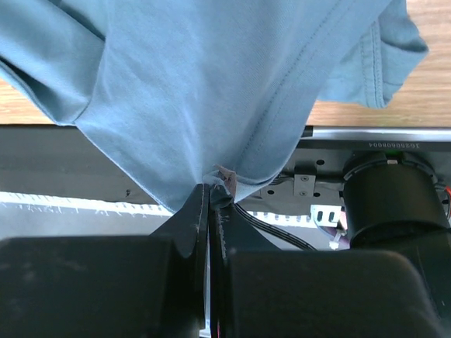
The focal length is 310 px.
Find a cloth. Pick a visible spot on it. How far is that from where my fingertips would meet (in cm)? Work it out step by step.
Where the fingertips would meet: at (209, 188), depth ≈ 14.9 cm
Cloth: at (191, 70), depth ≈ 19.5 cm
Ahead = object depth − fingertip depth = 19.5 − 14.9 = 4.6 cm
Right of the fingertips ≈ -1.3 cm
Down from the fingertips ≈ -7.0 cm
Distance = √(ahead² + right² + down²) = √(4.6² + (-1.3)² + (-7.0)²) = 8.5 cm
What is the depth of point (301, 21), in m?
0.173
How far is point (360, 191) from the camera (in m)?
0.214
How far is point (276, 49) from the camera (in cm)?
18.1
